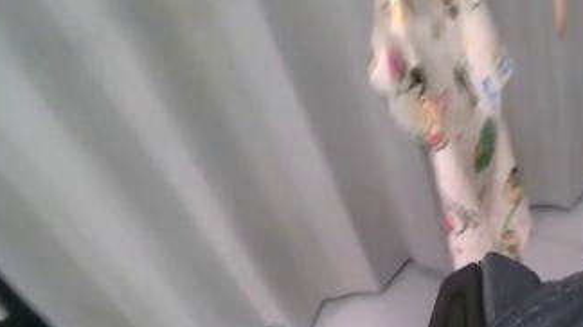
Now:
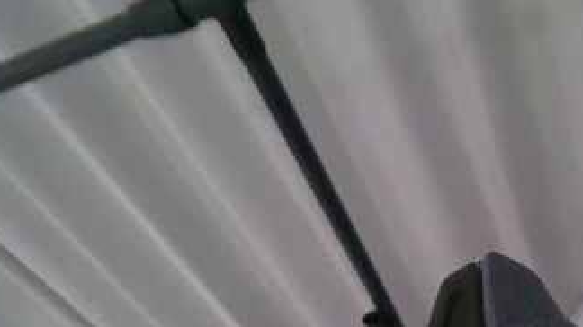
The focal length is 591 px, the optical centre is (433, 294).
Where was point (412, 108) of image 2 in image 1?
[71, 110]
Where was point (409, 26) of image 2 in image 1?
[40, 9]
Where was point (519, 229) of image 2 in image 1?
[234, 236]
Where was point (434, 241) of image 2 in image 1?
[140, 266]
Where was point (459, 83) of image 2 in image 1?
[124, 77]
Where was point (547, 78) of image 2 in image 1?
[226, 67]
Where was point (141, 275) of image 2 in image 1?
out of view
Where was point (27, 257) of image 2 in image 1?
out of view
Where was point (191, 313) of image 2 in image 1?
out of view
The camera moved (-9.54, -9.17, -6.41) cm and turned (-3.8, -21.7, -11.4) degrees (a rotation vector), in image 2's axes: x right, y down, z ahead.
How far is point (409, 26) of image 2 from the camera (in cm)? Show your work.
In image 1: (40, 9)
Lens distortion: small
Without the rotation = (40, 9) rotated by (3.8, 21.7, 11.4) degrees = (357, -42)
Shift in y = -42 - 26 = -68 px
Pixels from centre = -42 - 294 = -336 px
Depth = (focal length · move down - pixels from centre · move ahead) / shift = (591 · (-9.17) - (-336) · (-6.41)) / (-68) = (-5419.47 - 2153.76) / (-68) = -7573.23 / (-68) = 111.4 cm
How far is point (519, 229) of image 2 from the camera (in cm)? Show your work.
In image 1: (234, 236)
Lens distortion: small
Without the rotation = (234, 236) rotated by (3.8, 21.7, 11.4) degrees = (481, 185)
Shift in y = 185 - 229 = -44 px
Pixels from centre = 185 - 294 = -109 px
Depth = (focal length · move down - pixels from centre · move ahead) / shift = (591 · (-9.17) - (-109) · (-6.41)) / (-44) = (-5419.47 - 698.69) / (-44) = -6118.16 / (-44) = 139.0 cm
